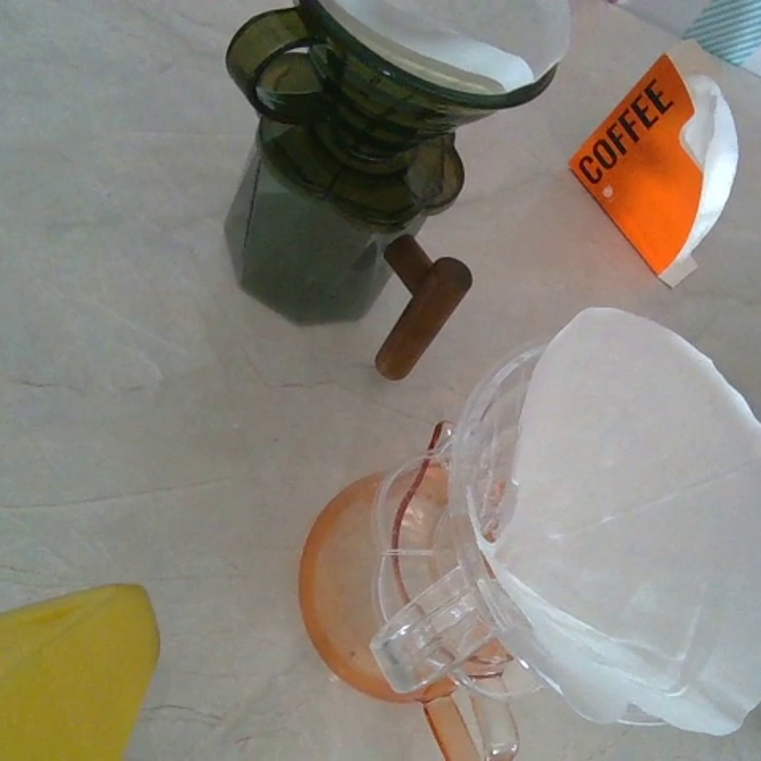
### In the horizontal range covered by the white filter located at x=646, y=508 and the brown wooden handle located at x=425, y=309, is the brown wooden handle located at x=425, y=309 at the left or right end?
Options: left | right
left

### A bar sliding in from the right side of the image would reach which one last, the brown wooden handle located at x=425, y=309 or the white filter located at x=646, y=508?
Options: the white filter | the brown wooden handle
the brown wooden handle

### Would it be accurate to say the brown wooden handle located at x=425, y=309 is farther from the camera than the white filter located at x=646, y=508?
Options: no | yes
yes

